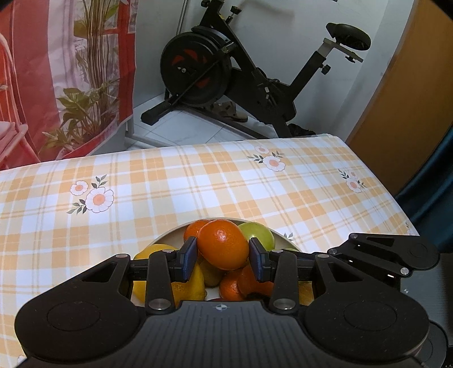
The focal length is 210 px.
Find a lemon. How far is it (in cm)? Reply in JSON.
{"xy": [191, 290], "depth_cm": 13.9}
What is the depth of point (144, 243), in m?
0.210
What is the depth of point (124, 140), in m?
0.893
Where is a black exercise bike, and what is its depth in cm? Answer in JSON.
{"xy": [197, 72], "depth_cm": 103.6}
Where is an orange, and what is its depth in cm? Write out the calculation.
Pixel: (222, 244)
Edge pixels: (208, 223), (238, 268)
Apparent span = √((238 − 208)² + (268 − 223)²) = 54 px
Actual span ≈ 3.8 cm
Distance from the camera = focal length × actual span / apparent span = 210 × 3.8 / 54 = 14.8 cm
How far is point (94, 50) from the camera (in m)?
0.452
